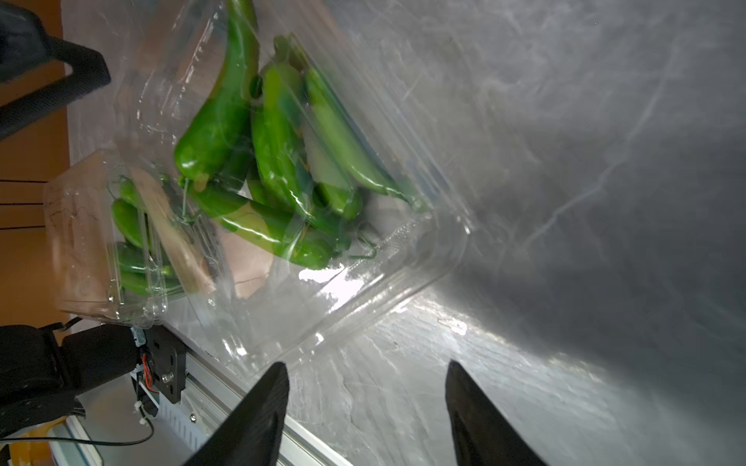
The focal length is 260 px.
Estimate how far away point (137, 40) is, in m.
0.29
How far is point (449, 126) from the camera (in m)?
0.14
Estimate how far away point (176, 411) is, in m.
0.32
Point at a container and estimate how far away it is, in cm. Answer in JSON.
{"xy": [423, 225], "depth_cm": 14.8}
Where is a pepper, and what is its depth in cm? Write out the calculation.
Location: (273, 228)
Edge pixels: (189, 190), (332, 256)
Size in pixels = √((332 - 189)² + (256 - 190)²) = 157 px
Actual size ≈ 9.5 cm
Depth = focal length · actual size / size in pixels = 260 · 9.5 / 157 = 15.7 cm
